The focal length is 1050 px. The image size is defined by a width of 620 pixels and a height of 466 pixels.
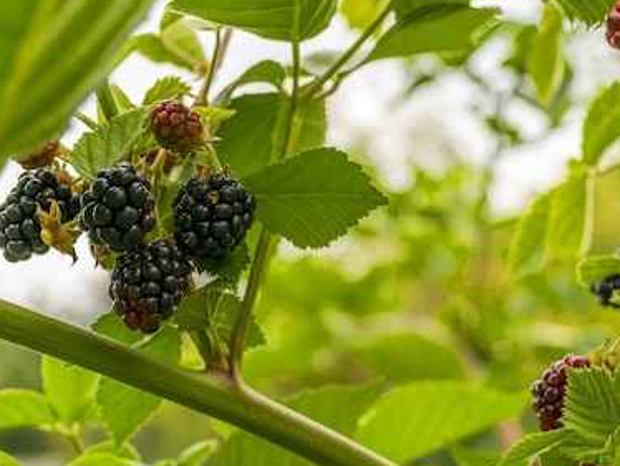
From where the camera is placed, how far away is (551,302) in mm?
1161

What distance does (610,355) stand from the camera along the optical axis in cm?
40

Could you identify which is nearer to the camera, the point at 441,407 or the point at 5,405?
the point at 5,405

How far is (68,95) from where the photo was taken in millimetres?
209

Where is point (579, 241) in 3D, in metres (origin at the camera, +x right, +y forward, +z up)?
(0.16, 0.64, 0.00)

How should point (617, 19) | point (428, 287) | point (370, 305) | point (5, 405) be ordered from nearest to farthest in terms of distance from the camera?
point (617, 19) → point (5, 405) → point (370, 305) → point (428, 287)

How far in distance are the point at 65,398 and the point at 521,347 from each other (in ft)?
2.42

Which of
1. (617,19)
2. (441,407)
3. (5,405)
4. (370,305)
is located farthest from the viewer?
(370,305)

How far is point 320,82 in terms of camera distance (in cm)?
43

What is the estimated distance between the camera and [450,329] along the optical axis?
1.23 metres

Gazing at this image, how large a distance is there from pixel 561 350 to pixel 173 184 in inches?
18.8

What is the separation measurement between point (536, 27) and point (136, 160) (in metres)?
0.45

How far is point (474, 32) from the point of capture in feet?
1.61

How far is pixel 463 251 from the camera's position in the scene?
1.25 m

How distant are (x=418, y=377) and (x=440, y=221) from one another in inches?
12.0

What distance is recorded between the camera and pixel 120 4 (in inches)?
7.9

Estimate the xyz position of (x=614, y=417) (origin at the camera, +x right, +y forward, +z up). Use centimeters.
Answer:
(9, 33, -6)

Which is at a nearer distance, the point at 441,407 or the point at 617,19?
the point at 617,19

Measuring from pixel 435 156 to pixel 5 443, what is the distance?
736cm

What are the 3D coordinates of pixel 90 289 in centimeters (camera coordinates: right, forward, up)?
(-94, 446, -24)

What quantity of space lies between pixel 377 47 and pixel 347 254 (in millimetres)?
1166

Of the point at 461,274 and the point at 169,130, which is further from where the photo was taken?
the point at 461,274

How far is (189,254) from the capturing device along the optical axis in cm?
36
